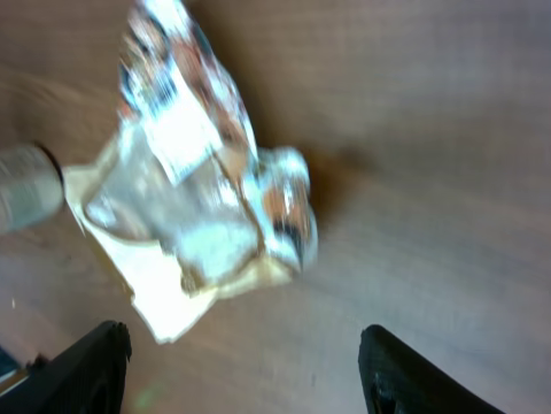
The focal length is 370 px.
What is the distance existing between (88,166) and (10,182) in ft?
0.20

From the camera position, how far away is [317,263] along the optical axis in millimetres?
211

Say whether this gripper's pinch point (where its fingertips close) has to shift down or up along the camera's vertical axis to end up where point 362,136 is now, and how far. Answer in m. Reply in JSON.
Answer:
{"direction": "up", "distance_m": 0.067}

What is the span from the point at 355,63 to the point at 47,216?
315mm

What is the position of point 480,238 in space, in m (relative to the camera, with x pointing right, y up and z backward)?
(0.088, -0.014, -0.166)

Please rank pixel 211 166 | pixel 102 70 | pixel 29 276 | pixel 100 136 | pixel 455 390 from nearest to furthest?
pixel 455 390, pixel 211 166, pixel 102 70, pixel 100 136, pixel 29 276

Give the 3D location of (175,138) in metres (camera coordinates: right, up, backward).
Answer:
(-0.054, 0.037, -0.197)

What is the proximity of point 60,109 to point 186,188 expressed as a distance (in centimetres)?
15.3

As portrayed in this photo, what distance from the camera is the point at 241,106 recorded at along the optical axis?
6.92 inches

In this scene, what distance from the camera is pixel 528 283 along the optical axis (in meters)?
0.16

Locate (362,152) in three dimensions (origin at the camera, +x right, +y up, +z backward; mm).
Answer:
(40, 26, -178)

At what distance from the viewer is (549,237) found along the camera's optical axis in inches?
6.06

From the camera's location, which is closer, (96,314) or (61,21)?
(61,21)

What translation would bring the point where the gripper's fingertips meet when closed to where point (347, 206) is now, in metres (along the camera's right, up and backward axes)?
(0.042, 0.035, -0.096)

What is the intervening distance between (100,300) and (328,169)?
0.879 feet

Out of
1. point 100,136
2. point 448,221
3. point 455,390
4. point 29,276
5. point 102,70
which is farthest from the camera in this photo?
point 29,276

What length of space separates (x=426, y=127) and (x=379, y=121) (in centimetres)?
2.0

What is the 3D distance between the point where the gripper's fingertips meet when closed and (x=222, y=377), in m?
0.22

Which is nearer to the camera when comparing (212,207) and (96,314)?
(212,207)

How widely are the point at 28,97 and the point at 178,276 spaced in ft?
0.69

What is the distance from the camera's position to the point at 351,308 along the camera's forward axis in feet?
0.69

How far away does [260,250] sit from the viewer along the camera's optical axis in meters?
0.20

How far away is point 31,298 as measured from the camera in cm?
42.1

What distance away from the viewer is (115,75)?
0.24m

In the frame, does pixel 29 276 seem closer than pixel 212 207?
No

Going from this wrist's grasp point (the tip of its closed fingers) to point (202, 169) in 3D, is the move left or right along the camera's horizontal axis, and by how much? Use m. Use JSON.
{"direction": "left", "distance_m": 0.033}

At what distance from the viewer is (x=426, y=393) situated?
0.07m
